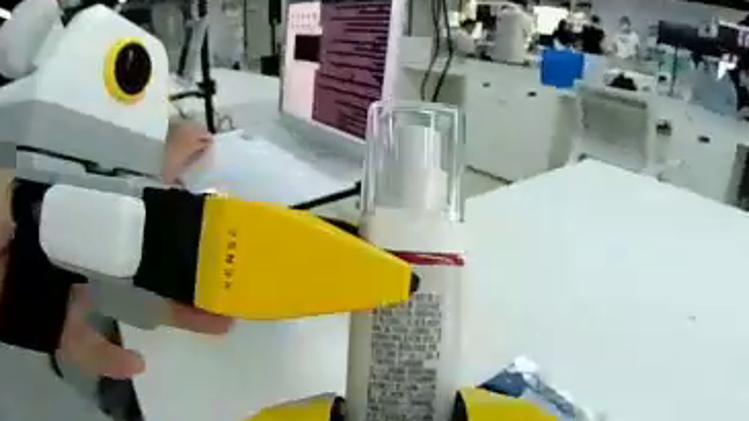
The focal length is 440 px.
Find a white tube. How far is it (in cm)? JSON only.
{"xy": [401, 387], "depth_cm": 9.9}
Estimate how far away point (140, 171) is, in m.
0.163
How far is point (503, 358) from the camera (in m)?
0.440
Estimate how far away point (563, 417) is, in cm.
35.4
